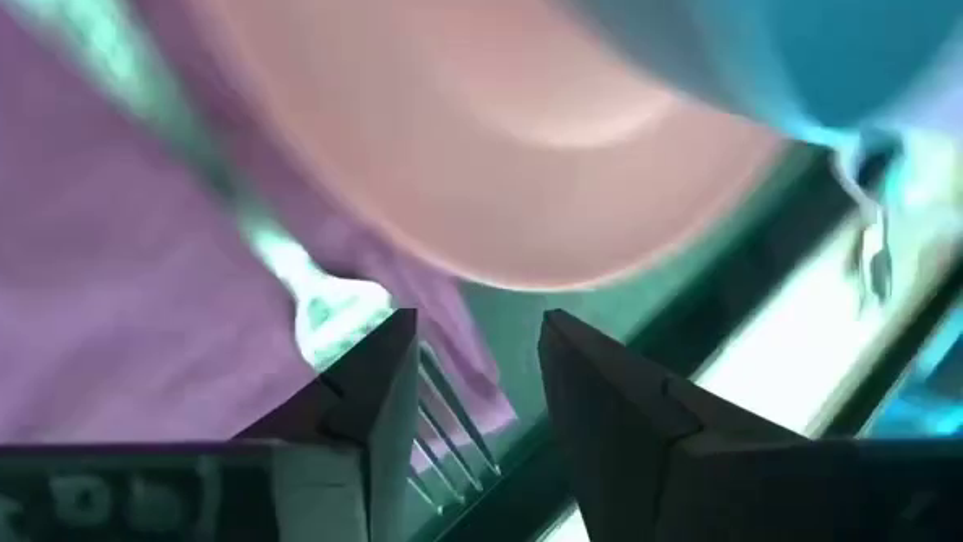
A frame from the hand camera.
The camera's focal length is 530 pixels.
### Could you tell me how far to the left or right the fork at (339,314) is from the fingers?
Measured left/right from the fingertips, the fork at (339,314) sits 1.5 in left.

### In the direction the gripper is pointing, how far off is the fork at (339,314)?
In the pointing direction, the distance still to close between the jaws and the fork at (339,314) is 1.1 in.

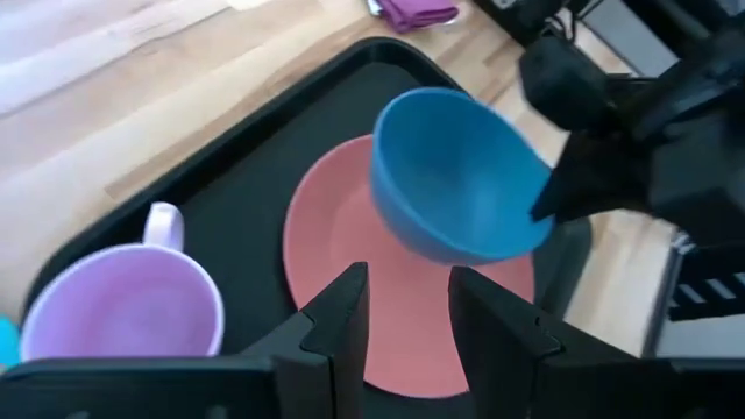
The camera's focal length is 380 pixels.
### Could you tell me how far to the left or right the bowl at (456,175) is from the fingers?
Measured left/right from the fingertips, the bowl at (456,175) sits 2.3 in right.

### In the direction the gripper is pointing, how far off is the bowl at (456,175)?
In the pointing direction, the distance still to close between the jaws and the bowl at (456,175) is 8.5 in.

